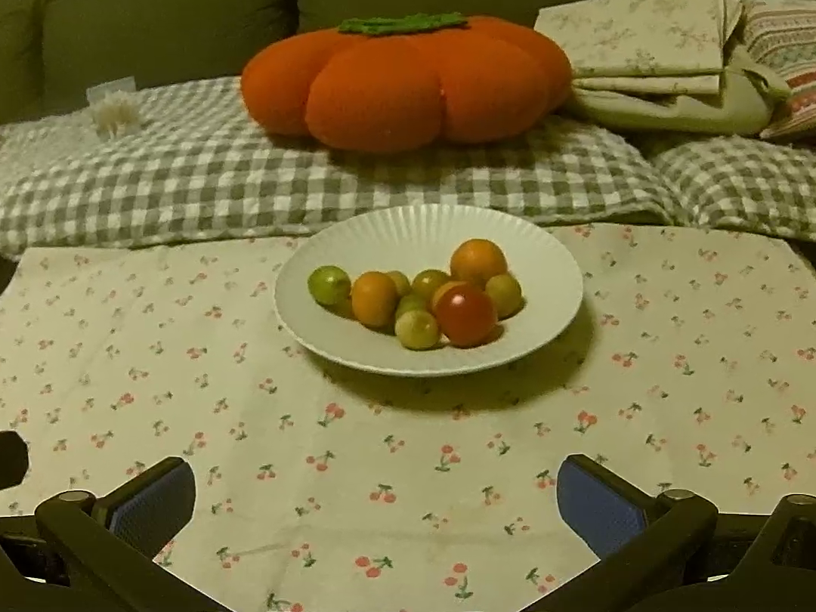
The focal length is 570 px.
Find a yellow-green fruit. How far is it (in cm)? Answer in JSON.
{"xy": [504, 289], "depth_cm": 37.0}
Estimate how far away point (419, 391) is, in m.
0.349
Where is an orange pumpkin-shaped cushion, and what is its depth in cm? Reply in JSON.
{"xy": [453, 78], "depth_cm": 47.6}
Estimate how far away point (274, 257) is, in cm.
50.0
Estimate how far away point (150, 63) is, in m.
0.942
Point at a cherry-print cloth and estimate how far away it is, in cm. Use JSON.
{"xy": [706, 368], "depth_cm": 33.8}
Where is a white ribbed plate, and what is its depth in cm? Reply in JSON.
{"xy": [403, 238], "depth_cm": 46.0}
